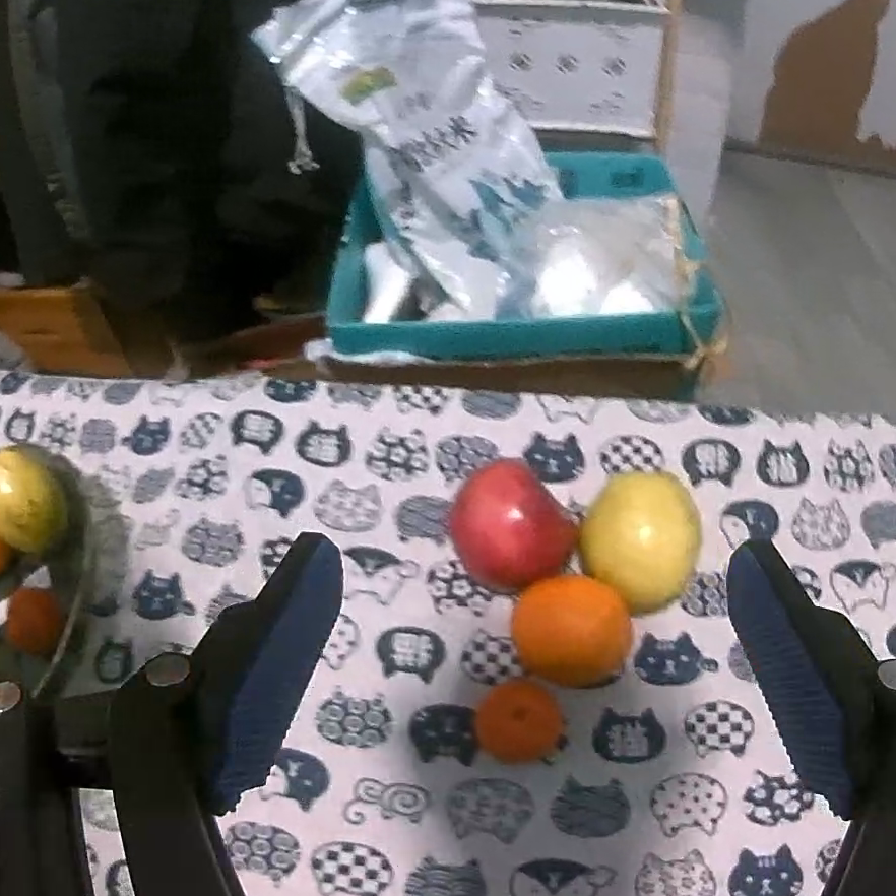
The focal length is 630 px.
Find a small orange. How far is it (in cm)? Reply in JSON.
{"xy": [517, 716], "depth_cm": 27.5}
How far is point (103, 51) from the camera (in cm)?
41.5
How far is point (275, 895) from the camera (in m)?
0.217
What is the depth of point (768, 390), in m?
0.974
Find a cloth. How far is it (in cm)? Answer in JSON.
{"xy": [641, 877], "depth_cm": 23.9}
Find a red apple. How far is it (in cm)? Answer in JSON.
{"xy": [511, 528], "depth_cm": 31.4}
